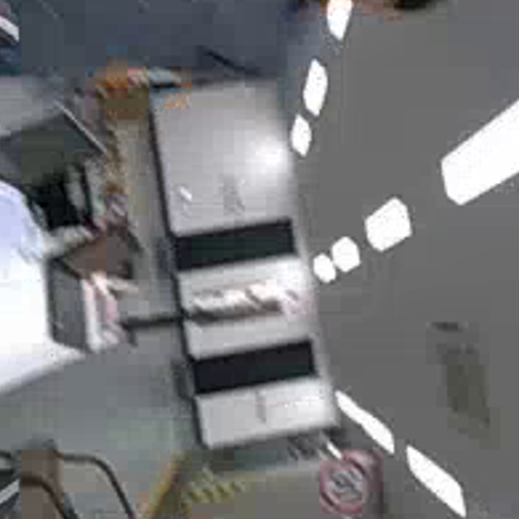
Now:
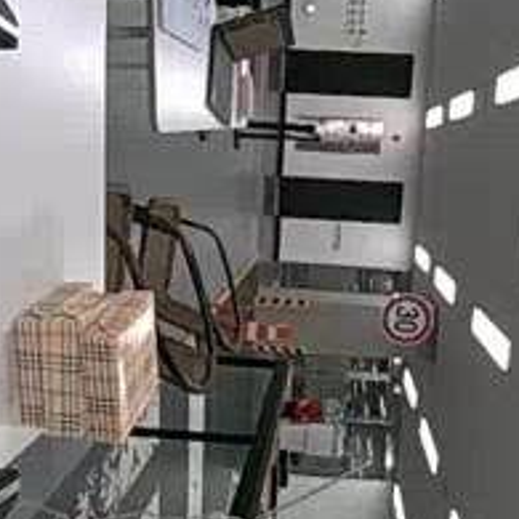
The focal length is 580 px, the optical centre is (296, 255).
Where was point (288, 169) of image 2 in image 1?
[195, 346]
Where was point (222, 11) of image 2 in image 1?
[56, 236]
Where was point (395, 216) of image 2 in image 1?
[312, 372]
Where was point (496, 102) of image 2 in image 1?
[377, 248]
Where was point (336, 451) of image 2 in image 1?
out of view
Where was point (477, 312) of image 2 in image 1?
[413, 452]
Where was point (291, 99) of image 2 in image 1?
[184, 281]
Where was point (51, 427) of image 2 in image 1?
out of view
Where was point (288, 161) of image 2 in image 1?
[193, 341]
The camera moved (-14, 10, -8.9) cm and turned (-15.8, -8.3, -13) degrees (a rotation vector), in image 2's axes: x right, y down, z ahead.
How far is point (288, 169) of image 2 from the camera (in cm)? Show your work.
Match in image 1: (195, 346)
Lens distortion: small
Corrected for the turn = (195, 346) rotated by (15.8, 8.3, 13) degrees = (280, 171)
Parallax in x = 280 - 288 = -8 px, too small to triangulate
Estimated depth ≈ 997.0 cm
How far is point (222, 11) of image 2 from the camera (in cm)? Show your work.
Match in image 1: (56, 236)
Lens distortion: small
Corrected for the turn = (56, 236) rotated by (15.8, 8.3, 13) degrees = (167, 30)
Parallax in x = 167 - 222 = -55 px
Pixels from centre = 167 - 296 = -129 px
Depth = (focal length × move right - pixels from centre × move ahead) / parallax = (580 × (-14) - (-129) × (-8.9)) / (-55) = (-8120 - 1148.1) / (-55) = -9268.1 / (-55) = 168.5 cm
